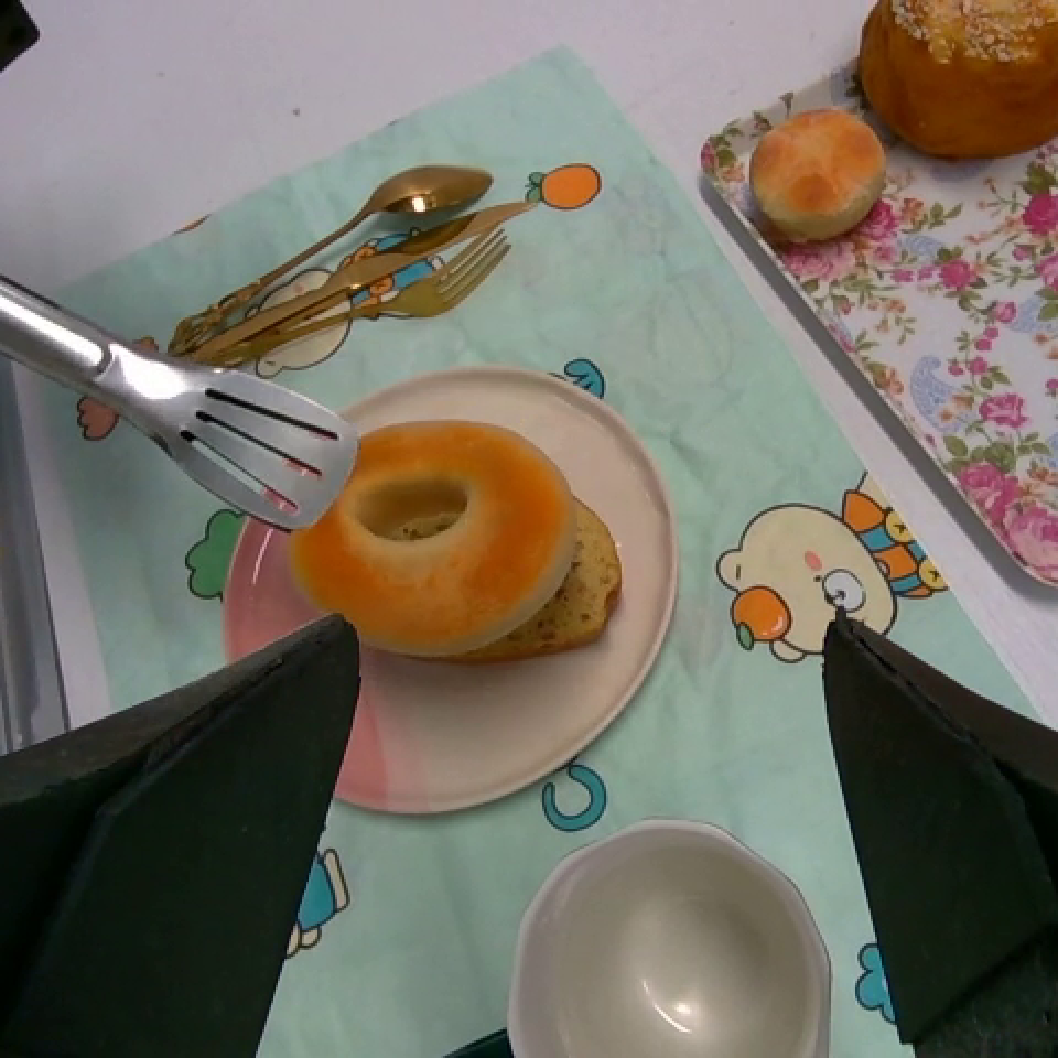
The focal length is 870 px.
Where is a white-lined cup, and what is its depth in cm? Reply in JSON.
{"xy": [671, 948], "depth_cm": 26.3}
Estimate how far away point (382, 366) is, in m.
0.44
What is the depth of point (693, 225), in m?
0.45
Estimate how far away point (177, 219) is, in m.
0.52
